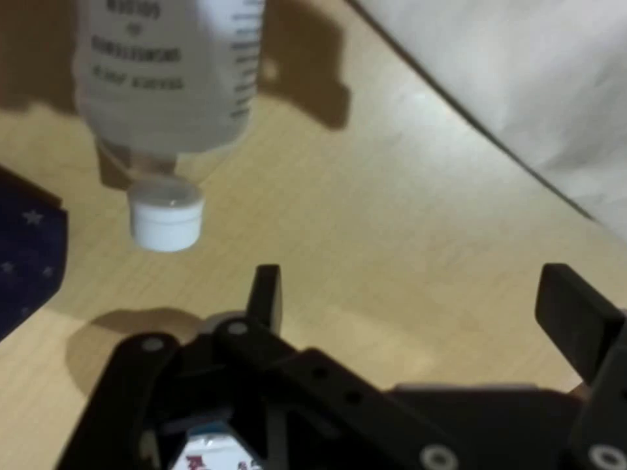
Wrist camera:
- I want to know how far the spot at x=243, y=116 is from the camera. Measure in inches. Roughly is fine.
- 7 inches
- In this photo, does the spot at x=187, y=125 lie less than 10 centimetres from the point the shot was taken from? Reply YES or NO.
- NO
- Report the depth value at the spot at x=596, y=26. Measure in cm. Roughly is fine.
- 21 centimetres
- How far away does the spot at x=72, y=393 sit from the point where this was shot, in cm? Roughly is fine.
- 32 centimetres
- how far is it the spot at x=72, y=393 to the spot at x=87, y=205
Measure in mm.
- 141 millimetres
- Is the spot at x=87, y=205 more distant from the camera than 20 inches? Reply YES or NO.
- NO
